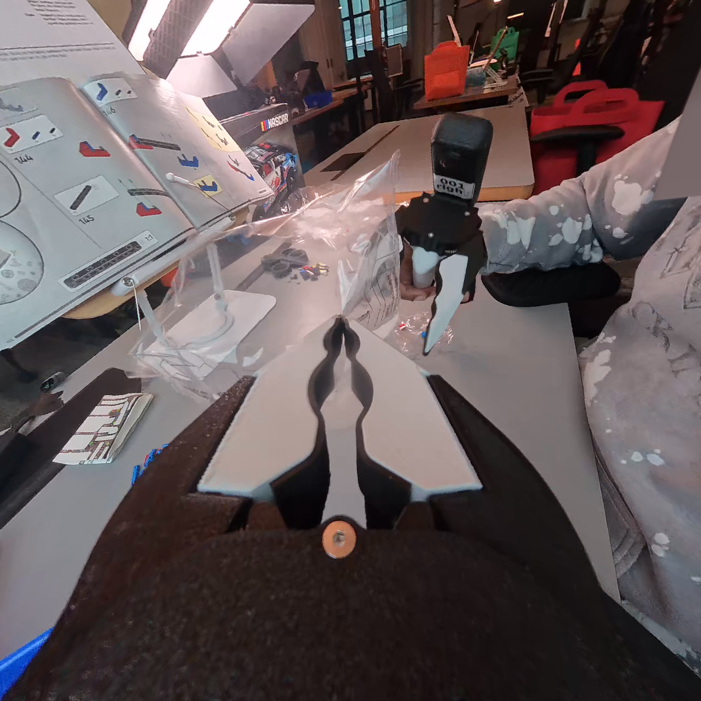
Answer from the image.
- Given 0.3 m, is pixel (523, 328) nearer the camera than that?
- No.
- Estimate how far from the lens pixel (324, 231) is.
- Maybe 0.189 m.
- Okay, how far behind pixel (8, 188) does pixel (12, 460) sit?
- By about 0.096 m.
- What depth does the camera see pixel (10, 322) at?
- 0.289 m, roughly.
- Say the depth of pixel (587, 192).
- 0.387 m.
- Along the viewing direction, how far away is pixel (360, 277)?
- I'd say 0.157 m.
